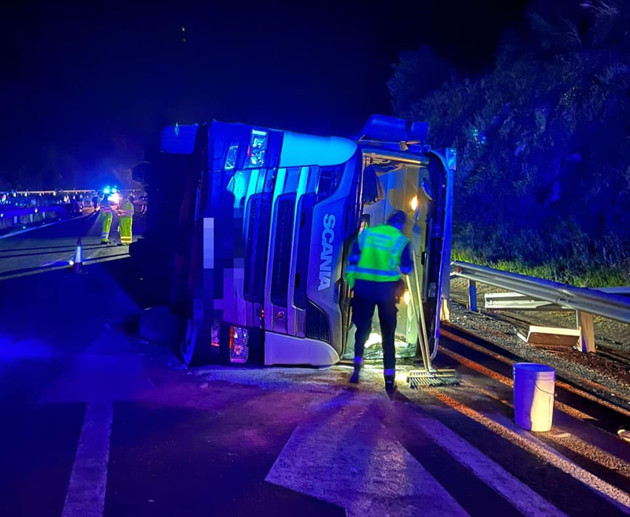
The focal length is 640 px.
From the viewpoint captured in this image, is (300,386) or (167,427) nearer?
(167,427)

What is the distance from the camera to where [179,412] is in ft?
17.5

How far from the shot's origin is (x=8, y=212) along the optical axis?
104 ft

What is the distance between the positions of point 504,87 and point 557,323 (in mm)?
12268

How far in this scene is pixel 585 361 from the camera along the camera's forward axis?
25.6 ft

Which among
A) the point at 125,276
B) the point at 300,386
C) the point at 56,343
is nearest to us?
the point at 300,386

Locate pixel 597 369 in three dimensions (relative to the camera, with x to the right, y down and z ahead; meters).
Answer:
(3.26, 1.28, 7.43)

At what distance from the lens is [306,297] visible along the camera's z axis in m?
6.18

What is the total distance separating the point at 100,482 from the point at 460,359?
4.78 m

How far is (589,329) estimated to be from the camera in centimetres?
833

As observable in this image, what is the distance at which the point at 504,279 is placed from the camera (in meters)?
9.87

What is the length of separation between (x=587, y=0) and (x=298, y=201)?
1661 cm

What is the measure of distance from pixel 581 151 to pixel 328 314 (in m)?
11.4

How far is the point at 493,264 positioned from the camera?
15.0 m

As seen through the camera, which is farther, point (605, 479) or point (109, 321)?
point (109, 321)

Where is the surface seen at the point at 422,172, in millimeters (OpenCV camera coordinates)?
(1157, -925, 6906)

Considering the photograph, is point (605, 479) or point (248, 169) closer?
point (605, 479)

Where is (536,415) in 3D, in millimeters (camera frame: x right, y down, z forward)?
(1802, 1279, 5242)

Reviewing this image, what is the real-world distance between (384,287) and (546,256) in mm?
8641

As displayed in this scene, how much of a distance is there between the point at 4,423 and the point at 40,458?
32.9 inches

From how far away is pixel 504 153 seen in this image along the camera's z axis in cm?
1836

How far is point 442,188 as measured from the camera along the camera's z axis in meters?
6.62

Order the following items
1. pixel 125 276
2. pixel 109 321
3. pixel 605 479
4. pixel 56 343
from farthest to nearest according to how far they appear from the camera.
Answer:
pixel 125 276, pixel 109 321, pixel 56 343, pixel 605 479
